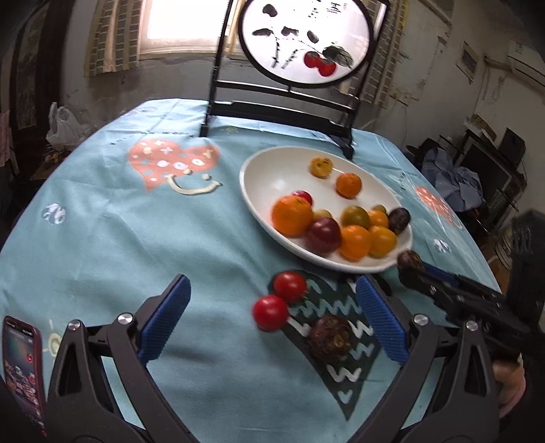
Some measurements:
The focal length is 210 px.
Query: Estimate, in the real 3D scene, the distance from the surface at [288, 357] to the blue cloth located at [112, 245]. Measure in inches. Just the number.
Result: 8.0
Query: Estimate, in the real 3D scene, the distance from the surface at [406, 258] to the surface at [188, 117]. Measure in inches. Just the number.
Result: 20.9
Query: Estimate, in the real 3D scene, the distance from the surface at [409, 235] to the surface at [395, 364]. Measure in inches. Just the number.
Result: 6.8
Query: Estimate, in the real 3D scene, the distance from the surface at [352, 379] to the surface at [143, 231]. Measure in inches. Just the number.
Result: 10.0
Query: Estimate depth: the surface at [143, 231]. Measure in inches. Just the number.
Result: 7.7
